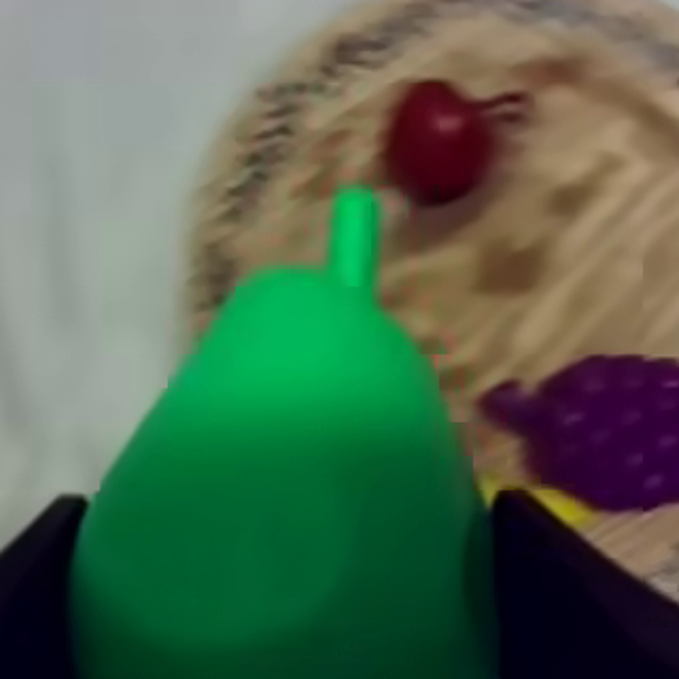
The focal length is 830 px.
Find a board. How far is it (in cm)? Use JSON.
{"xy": [663, 225], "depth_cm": 35.4}
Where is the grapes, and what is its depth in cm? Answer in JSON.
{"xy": [648, 431], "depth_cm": 31.1}
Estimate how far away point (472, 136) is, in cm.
34.2
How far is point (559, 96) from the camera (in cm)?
36.8
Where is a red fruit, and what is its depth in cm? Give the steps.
Position in the image: (431, 141)
Opposite edges: (386, 135), (493, 153)
Size in pixels = √((493 − 386)² + (153 − 135)²) = 109 px
Actual size ≈ 4.8 cm
Depth = focal length × actual size ÷ size in pixels = 830 × 4.8 ÷ 109 = 36.6 cm
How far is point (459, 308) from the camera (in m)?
0.38
